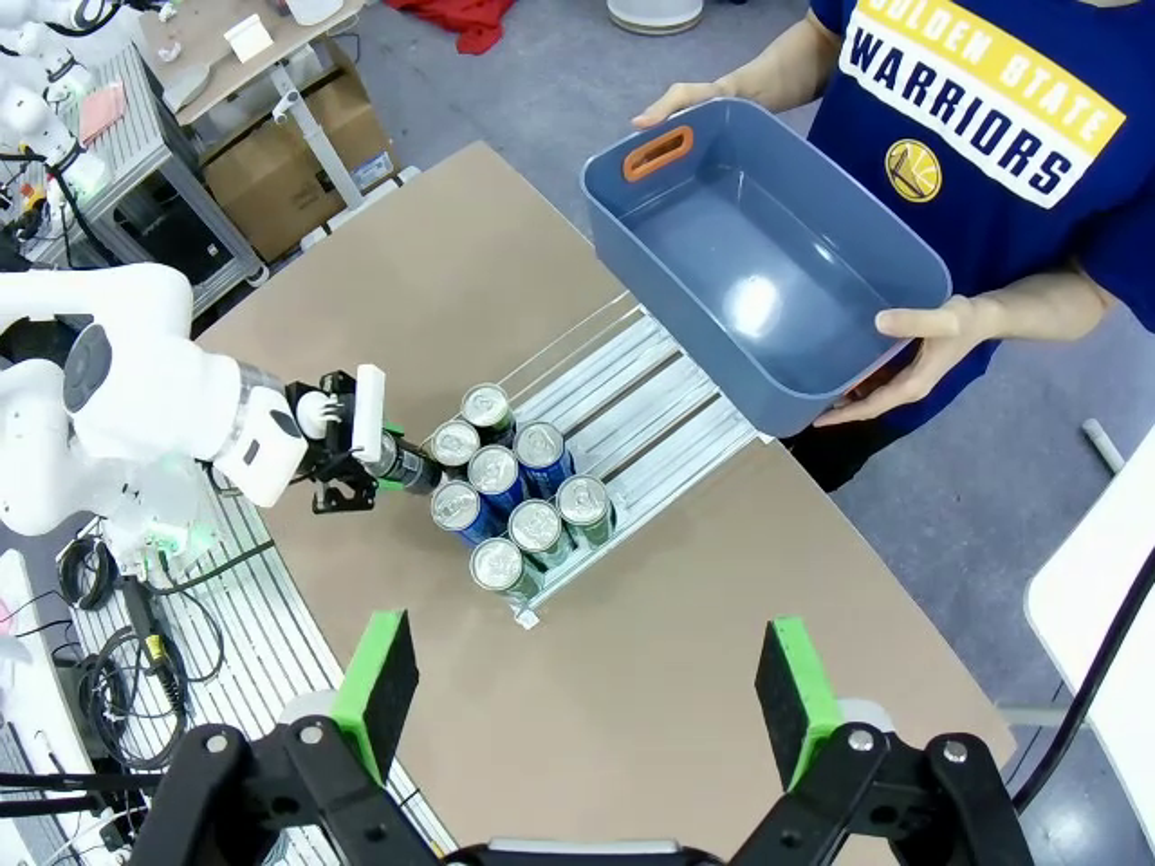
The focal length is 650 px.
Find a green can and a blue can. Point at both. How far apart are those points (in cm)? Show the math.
Green can: pixel (583, 500), depth ≈ 63.0 cm
Blue can: pixel (538, 446), depth ≈ 65.3 cm
Offset in the image plane ≈ 6.9 cm
Depth offset = 65.3 − 63.0 = 2.3 cm
Distance = √(offset in the image plane² + depth offset²) = √(6.9² + 2.3²) = 7.3 cm
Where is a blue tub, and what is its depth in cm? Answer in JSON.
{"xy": [744, 239], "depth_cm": 59.5}
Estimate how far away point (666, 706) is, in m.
0.686
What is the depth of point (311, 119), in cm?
163.1
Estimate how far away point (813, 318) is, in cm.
55.7
